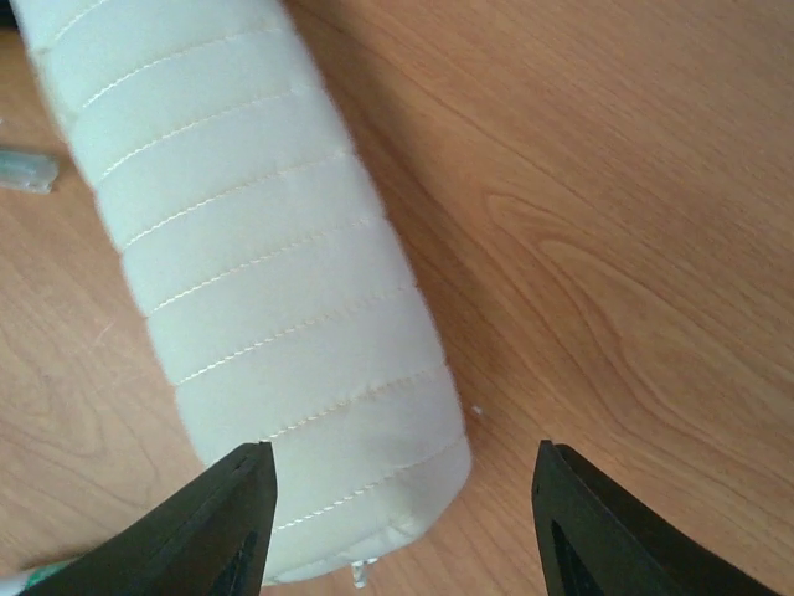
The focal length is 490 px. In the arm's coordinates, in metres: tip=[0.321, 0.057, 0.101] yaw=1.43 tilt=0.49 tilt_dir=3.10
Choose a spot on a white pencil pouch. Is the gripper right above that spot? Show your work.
White pencil pouch: pixel (267, 311)
Going straight down, the gripper lands at: (413, 415)
Error right in the image ≈ -0.044 m
Error up in the image ≈ 0.031 m
Image right, in the arm's axes = (cos(yaw), sin(yaw)) = (cos(1.43), sin(1.43)) = (0.140, 0.990)
Image up, in the arm's axes = (-sin(yaw), cos(yaw)) = (-0.990, 0.140)
Move = error right * image right + error up * image up = -0.044 * (0.140, 0.990) + 0.031 * (-0.990, 0.140) = (-0.037, -0.039) m
New position = tip + move = (0.321, 0.057) + (-0.037, -0.039) = (0.284, 0.018) m
Length of the move = sqrt((-0.037)^2 + (-0.039)^2) = 0.054 m
Lined up (within 0.02 m)? 0.054 >= 0.02, so no
